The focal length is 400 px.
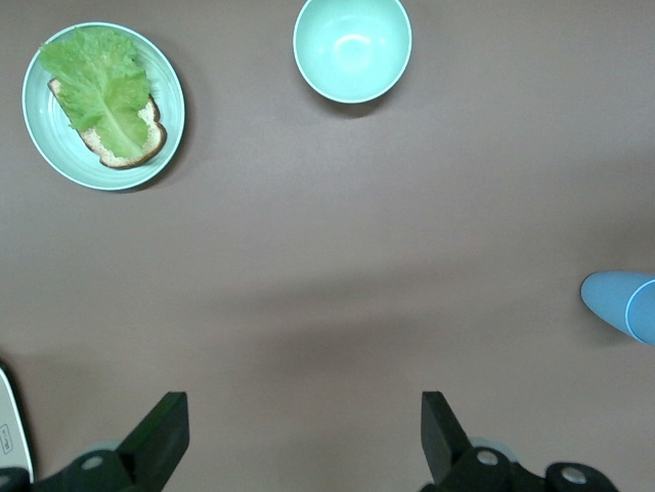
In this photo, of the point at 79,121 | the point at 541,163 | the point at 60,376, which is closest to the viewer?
the point at 79,121

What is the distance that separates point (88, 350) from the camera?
559mm

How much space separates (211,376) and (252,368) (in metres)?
0.06

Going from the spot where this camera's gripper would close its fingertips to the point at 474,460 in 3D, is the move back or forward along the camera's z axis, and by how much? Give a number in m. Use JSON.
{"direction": "back", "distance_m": 0.061}

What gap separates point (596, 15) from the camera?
0.49m

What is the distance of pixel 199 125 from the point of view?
20.30 inches

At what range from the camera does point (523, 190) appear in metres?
0.53

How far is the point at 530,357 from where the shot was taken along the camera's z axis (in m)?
0.56

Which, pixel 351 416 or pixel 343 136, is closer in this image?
pixel 343 136

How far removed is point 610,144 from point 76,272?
29.12 inches

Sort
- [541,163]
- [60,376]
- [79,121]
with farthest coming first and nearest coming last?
[60,376]
[541,163]
[79,121]

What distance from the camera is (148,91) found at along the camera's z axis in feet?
1.62

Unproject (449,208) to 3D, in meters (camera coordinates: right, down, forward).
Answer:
(0.159, -0.056, 0.529)

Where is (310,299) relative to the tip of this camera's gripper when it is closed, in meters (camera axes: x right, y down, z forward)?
(-0.017, 0.006, 0.383)

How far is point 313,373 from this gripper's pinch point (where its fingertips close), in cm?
41.4

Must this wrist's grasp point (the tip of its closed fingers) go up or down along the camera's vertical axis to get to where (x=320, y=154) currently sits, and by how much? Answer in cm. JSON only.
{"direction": "up", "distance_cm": 18.8}

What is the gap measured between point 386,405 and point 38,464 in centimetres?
52.3

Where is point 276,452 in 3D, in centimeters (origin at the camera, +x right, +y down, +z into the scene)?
(-7.9, 29.7, 58.0)

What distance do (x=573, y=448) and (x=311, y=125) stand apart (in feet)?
1.95

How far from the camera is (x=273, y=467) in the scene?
0.58 metres

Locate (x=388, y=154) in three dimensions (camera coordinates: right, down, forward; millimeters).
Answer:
(76, -126, 520)

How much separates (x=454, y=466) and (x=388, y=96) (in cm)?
48.1

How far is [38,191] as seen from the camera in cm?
52.8

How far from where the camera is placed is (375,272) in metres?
0.54

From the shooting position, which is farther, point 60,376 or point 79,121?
point 60,376

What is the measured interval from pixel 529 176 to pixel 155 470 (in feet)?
1.76

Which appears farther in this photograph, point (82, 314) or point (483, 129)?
point (82, 314)
